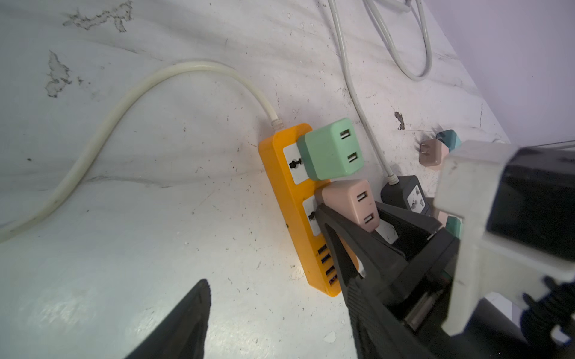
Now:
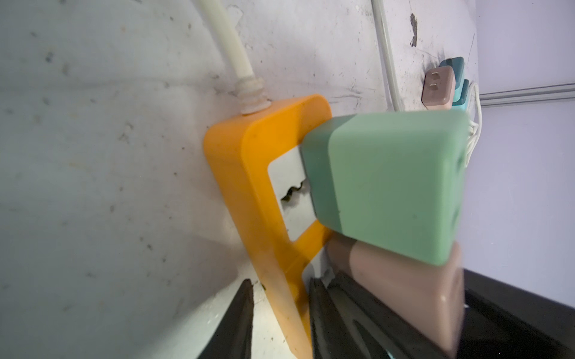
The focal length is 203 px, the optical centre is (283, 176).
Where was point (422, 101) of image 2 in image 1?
[421, 163]
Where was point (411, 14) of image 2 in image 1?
[395, 112]
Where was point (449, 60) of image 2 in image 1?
[441, 133]
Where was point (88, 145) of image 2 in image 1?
[238, 192]
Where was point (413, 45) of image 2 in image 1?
[401, 129]
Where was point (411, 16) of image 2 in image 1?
[395, 113]
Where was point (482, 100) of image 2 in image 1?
hidden
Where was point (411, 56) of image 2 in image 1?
[400, 136]
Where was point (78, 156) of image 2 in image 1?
[235, 195]
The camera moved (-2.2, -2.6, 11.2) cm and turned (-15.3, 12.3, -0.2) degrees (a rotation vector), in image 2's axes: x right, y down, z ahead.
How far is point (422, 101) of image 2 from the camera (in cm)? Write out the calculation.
Match in image 1: (421, 163)
Lens distortion: small
Without the rotation = (421, 163) rotated by (15.3, -12.3, 0.2) degrees = (370, 111)
Disparity in x = 370 - 422 = -52 px
Pixels from centre = 370 - 283 = 87 px
Depth = (focal length · move right - pixels from centre · move ahead) / disparity = (203 · (-2.2) - 87 · 11.2) / (-52) = (-446.6 - 974.4) / (-52) = -1421 / (-52) = 27.3 cm
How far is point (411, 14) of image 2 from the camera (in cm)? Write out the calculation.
Match in image 1: (395, 112)
Lens distortion: small, but non-square pixels can throw off triangulation
Depth ≈ 21.1 cm
